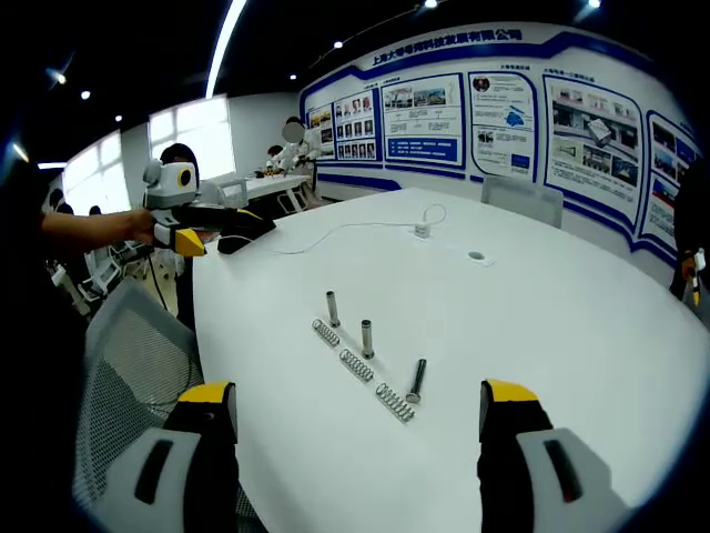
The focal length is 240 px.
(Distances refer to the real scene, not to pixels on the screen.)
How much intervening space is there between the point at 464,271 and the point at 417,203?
570 mm

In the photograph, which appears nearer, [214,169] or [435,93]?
[435,93]

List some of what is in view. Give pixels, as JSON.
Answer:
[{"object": "grey mesh chair", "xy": [128, 360]}]

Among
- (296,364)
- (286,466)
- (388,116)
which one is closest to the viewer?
(286,466)

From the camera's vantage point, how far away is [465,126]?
1.766 metres

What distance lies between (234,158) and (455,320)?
4.731m

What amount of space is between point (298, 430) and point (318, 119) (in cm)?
454.4

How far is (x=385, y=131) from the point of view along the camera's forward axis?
257.3 centimetres

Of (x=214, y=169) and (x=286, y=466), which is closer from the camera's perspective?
(x=286, y=466)

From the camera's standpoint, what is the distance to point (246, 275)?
19.72 inches

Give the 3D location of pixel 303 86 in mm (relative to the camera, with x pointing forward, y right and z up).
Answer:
(3457, -1109, 3787)

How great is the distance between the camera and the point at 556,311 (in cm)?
31.8

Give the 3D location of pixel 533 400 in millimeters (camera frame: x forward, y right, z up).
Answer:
(63, 68, -49)

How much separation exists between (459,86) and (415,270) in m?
2.291

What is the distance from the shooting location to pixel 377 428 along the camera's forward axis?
20.5 centimetres

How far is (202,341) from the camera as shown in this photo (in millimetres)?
319

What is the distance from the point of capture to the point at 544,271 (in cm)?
43.4

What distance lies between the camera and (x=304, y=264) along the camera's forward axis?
52.5 centimetres
